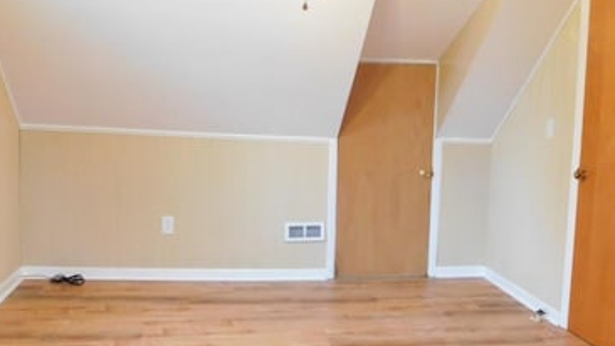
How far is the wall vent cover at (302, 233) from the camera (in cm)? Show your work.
Edges: (285, 232), (324, 232)
Actual size ≈ 28.0 cm
Apparent size = 324 - 285 = 39 px
Focal length ≈ 680 px
Distance = focal length * actual size / apparent size = 680 * 28.0 / 39 = 488.2 cm
